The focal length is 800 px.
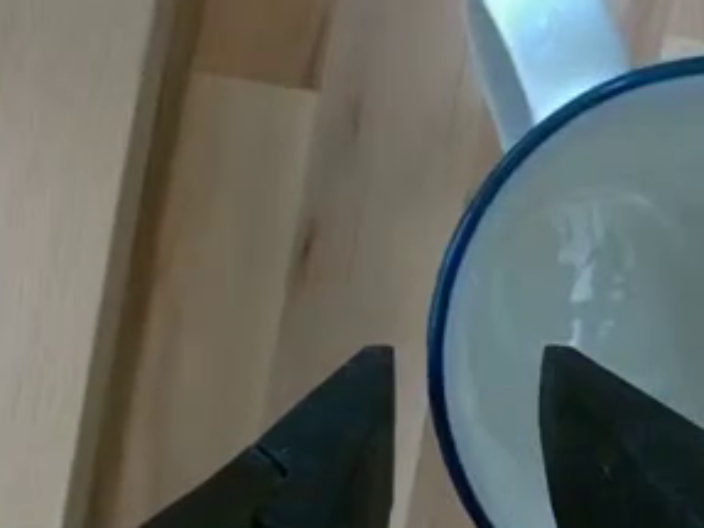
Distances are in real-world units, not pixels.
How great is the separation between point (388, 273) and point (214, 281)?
48 mm

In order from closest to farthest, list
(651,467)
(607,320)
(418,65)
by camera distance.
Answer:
(651,467)
(607,320)
(418,65)

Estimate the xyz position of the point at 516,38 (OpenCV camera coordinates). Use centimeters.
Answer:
(2.5, -3.4, 11.9)

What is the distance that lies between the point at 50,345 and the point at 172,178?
61mm

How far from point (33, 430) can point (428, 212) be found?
0.11m

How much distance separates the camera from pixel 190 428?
225mm

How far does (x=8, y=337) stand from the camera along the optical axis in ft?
0.60

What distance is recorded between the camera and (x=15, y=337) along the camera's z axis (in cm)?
18.2

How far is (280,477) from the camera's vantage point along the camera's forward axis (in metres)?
0.07

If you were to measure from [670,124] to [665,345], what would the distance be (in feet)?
0.12

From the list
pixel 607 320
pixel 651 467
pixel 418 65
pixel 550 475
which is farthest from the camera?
pixel 418 65

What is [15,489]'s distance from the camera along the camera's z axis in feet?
0.61

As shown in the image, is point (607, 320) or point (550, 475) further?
point (607, 320)

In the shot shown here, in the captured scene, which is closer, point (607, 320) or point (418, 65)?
point (607, 320)

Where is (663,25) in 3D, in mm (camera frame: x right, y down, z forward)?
(83, -63, 204)

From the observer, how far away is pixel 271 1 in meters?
0.21

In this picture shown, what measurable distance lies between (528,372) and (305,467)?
5.7cm

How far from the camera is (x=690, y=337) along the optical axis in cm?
12.5

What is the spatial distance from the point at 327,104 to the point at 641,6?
88 millimetres

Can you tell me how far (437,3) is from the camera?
0.690ft

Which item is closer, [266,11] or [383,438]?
[383,438]

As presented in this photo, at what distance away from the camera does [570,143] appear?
109 millimetres

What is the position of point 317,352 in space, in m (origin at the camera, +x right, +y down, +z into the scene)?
(-0.009, 0.024, 0.220)
